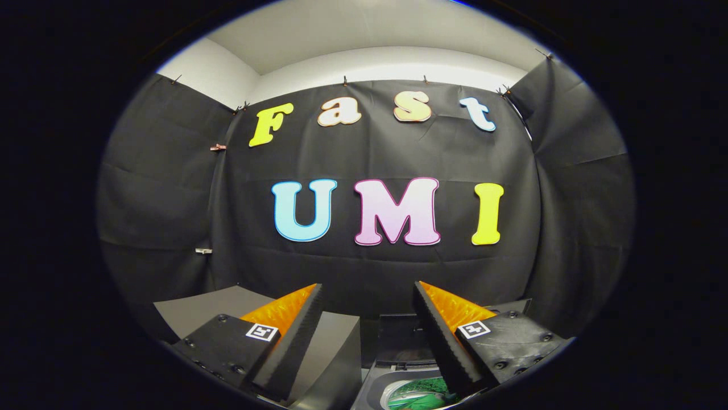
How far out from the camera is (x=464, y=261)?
0.695m

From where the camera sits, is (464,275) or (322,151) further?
(322,151)

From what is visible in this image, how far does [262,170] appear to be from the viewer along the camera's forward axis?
84.2cm

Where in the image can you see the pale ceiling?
(364, 28)

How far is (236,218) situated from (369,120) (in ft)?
3.079

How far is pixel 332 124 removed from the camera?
0.818 metres

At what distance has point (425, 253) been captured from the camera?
2.365 feet

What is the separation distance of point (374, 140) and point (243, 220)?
2.745ft

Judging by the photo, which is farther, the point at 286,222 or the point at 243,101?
the point at 243,101

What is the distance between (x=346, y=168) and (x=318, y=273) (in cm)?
55.7

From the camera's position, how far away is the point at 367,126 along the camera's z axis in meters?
0.794

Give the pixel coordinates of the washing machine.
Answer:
[397,365]

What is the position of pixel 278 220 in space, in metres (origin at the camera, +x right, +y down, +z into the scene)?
(-0.435, 0.063, 0.808)

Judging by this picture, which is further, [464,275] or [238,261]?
[238,261]

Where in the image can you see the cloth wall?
(170,188)

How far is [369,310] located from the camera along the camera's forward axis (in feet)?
2.382

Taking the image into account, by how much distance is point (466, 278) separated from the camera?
2.251ft

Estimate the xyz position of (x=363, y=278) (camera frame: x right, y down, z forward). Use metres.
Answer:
(-0.024, 0.342, 0.743)

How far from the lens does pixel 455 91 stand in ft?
2.431

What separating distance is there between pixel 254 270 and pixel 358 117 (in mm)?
1079
